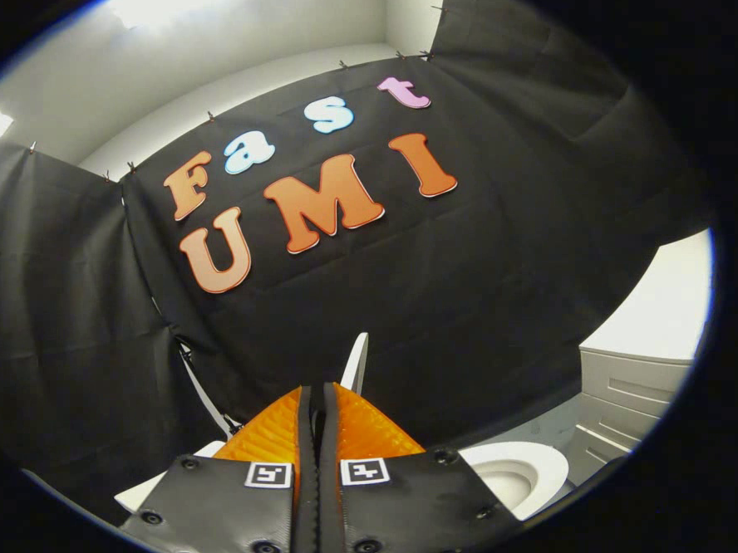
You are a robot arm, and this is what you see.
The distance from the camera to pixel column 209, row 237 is 37.9 in.
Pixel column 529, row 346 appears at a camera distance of 36.8 in.
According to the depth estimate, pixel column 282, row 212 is 37.6 in from the camera.
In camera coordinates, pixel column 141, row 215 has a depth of 37.3 in.
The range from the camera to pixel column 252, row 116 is 38.9 in.
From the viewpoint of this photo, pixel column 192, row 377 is 37.7 in away.
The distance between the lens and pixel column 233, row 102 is 41.8 in.
